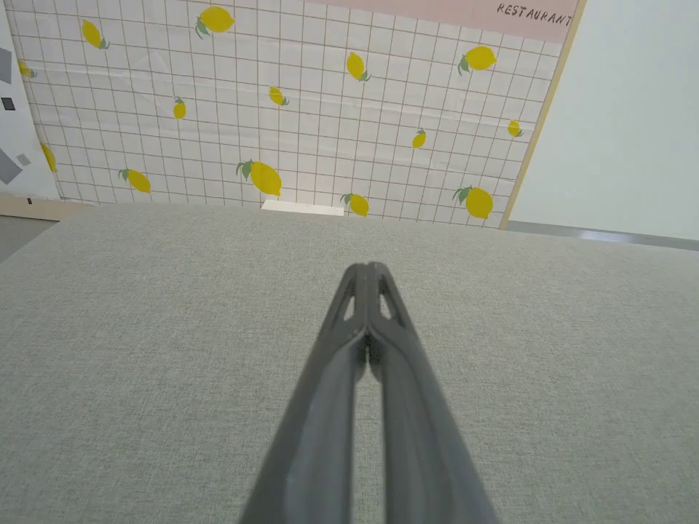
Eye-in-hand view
- Depth estimate for the lemon-print panel near 298,110, please. (in metres) Tell me briefly.
- Approximately 0.845m.
- distance camera point 644,209
(in metres) Tell me briefly.
- Point 644,209 sits about 1.193m away.
- Quick one: point 485,242 or point 466,122, which is farther out from the camera? Tell me briefly.
- It's point 466,122.
- Depth check: is point 74,386 in front of point 95,160 from the camera's point of view?
- Yes.
- From the camera's point of view, which is nearer: point 191,461 or point 97,76? Tell me briefly.
- Point 191,461 sits closer.
- Give the 3D distance separating the lemon-print panel near 298,110 and point 466,122. (in metres) Tell me briefly.
- Roughly 0.415m in a straight line.
- Please compute the straight-line distance between point 644,209 and point 191,461. (in metres) Tell me briefly.
- Just about 1.528m.
